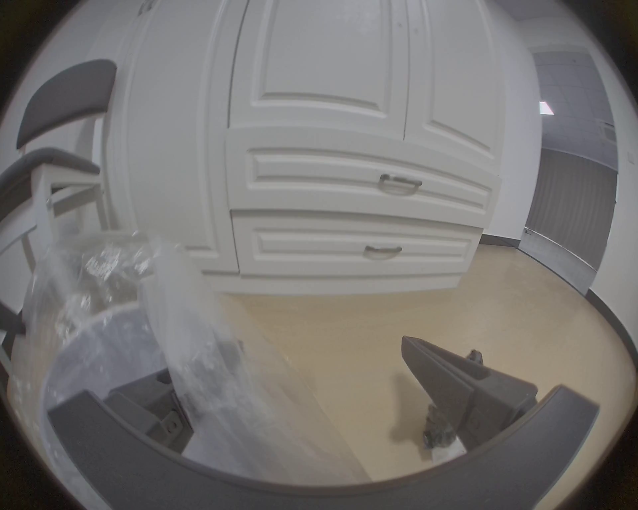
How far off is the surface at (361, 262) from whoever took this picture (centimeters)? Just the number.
47.3
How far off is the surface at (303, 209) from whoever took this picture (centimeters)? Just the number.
38.0
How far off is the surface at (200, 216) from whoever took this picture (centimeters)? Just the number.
37.7
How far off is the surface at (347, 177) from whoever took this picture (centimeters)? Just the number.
35.3
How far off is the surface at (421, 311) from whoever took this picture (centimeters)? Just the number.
47.2
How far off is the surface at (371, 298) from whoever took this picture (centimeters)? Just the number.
52.3
